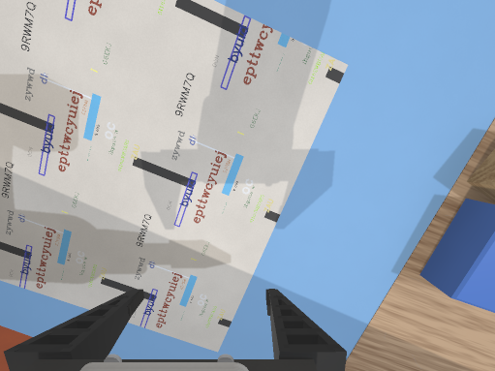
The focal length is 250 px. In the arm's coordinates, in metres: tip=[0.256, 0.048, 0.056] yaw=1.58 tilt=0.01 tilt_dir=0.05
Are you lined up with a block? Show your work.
Block: at (489, 255)
Where the gripper would land: (215, 261)
Gap right in the image ≈ 0.153 m
Gap up in the image ≈ 0.019 m
Image right, in the arm's axes = (cos(yaw), sin(yaw)) = (cos(1.58), sin(1.58)) = (-0.009, 1.000)
Image up, in the arm's axes = (-sin(yaw), cos(yaw)) = (-1.000, -0.009)
Move = gap right × image right + gap up × image up = 0.153 × (-0.009, 1.000) + 0.019 × (-1.000, -0.009) = (-0.020, 0.153) m
New position = tip + move = (0.256, 0.048) + (-0.020, 0.153) = (0.236, 0.201) m
Length of the move = √((-0.020)² + 0.153²) = 0.154 m
Lined up (within 0.02 m)? 0.154 ≥ 0.02, so no
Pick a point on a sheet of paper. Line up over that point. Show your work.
Sheet of paper: at (121, 145)
Where the gripper would land: (215, 261)
Gap right in the image ≈ -0.053 m
Gap up in the image ≈ 0.075 m
Image right, in the arm's axes = (cos(yaw), sin(yaw)) = (cos(1.58), sin(1.58)) = (-0.009, 1.000)
Image up, in the arm's axes = (-sin(yaw), cos(yaw)) = (-1.000, -0.009)
Move = gap right × image right + gap up × image up = -0.053 × (-0.009, 1.000) + 0.075 × (-1.000, -0.009) = (-0.075, -0.054) m
New position = tip + move = (0.256, 0.048) + (-0.075, -0.054) = (0.181, -0.006) m
Length of the move = √((-0.075)² + (-0.054)²) = 0.092 m
Already lined up (within 0.02 m)? 0.092 ≥ 0.02, so no
